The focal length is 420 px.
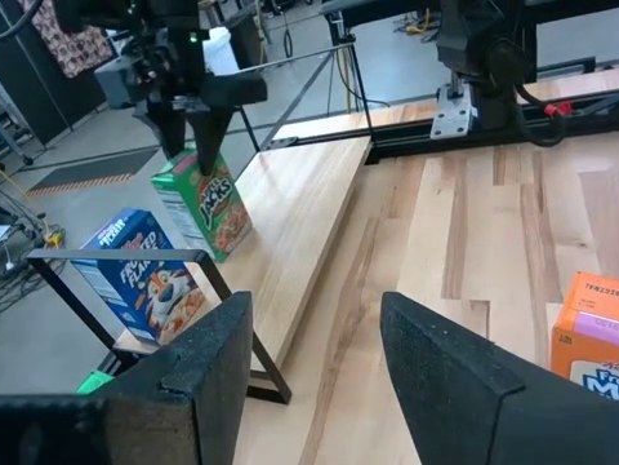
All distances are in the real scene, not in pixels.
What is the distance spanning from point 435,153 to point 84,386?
0.525 metres

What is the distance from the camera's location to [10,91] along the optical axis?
14.210ft

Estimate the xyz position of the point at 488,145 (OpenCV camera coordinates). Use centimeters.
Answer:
(24.3, -11.9, 58.9)

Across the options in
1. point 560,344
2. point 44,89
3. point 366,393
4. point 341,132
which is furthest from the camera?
point 44,89

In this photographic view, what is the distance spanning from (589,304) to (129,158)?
12.818 feet

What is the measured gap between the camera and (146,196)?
2890 mm

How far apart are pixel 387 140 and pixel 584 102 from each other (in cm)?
25.4

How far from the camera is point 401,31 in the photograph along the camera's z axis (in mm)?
4005

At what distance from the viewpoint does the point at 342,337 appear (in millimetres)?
408

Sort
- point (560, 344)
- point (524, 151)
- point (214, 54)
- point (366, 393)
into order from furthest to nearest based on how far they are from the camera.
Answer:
point (214, 54) > point (524, 151) > point (366, 393) > point (560, 344)

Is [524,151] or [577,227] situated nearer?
[577,227]

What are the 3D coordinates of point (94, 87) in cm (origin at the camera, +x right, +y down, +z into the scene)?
(-281.1, -190.1, 526.6)

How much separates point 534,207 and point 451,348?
0.454 meters

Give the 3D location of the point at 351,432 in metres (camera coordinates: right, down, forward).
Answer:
(0.033, 0.159, 0.333)

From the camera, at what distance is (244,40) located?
4.014m

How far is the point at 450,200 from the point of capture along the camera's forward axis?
521mm

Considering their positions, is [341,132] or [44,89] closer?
[341,132]

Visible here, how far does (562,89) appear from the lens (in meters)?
0.633

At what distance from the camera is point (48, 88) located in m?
4.690

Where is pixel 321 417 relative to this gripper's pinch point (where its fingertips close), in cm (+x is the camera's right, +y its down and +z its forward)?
(0.8, 13.5, 23.9)

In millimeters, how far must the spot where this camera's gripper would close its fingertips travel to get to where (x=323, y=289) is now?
360

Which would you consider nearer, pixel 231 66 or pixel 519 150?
pixel 519 150

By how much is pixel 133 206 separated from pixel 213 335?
9.950 feet

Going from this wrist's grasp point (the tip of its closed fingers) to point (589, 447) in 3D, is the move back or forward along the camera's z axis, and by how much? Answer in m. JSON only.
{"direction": "back", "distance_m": 0.064}

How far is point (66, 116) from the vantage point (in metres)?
4.898

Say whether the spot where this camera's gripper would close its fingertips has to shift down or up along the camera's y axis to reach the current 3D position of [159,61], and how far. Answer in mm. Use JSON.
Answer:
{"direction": "up", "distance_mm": 174}

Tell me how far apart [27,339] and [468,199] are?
2.342 metres
